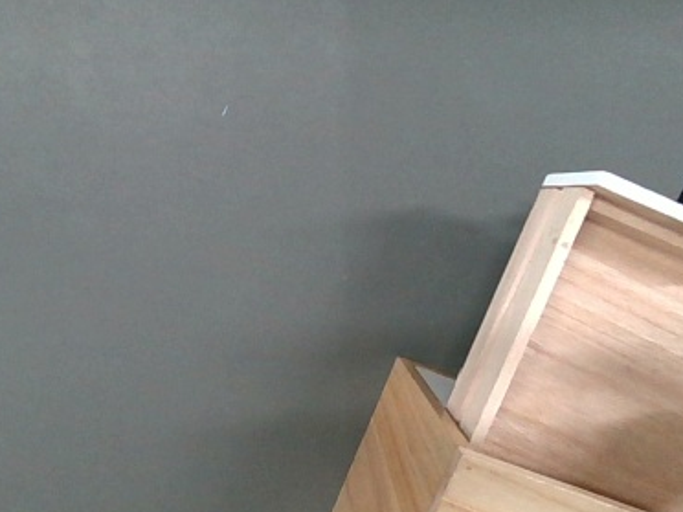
Measured from the camera, point x=63, y=230 is 579 millimeters away.
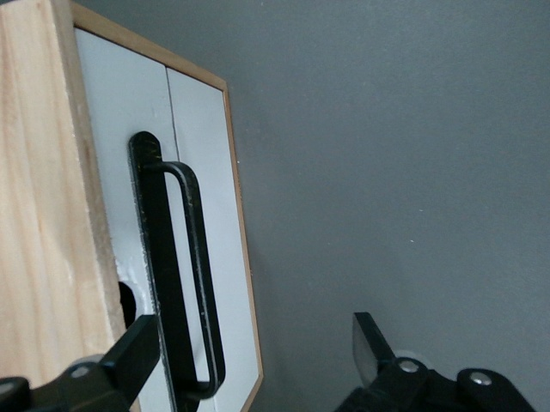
Measured from the camera, point x=404, y=196 is 330 millimeters away.
